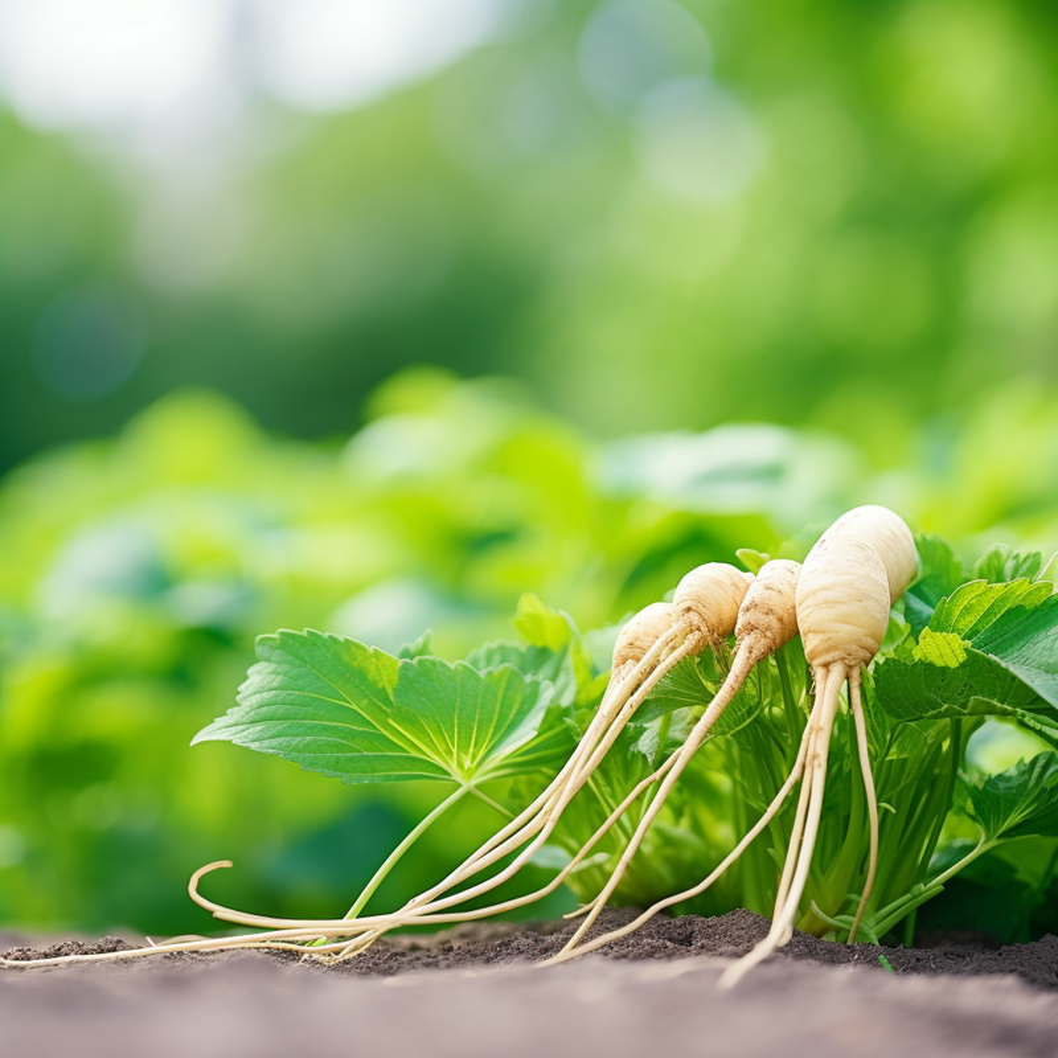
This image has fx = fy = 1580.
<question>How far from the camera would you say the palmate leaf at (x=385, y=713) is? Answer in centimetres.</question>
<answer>Approximately 48.6 centimeters.</answer>
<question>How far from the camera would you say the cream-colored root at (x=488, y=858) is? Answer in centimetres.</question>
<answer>Approximately 46.0 centimeters.</answer>
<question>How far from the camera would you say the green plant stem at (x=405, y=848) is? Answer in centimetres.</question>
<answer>Approximately 48.4 centimeters.</answer>
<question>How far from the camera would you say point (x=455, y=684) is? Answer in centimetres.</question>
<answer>Approximately 48.2 centimeters.</answer>
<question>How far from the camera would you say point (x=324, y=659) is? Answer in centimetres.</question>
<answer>Approximately 48.5 centimeters.</answer>
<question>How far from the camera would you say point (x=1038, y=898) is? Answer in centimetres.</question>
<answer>Approximately 55.1 centimeters.</answer>
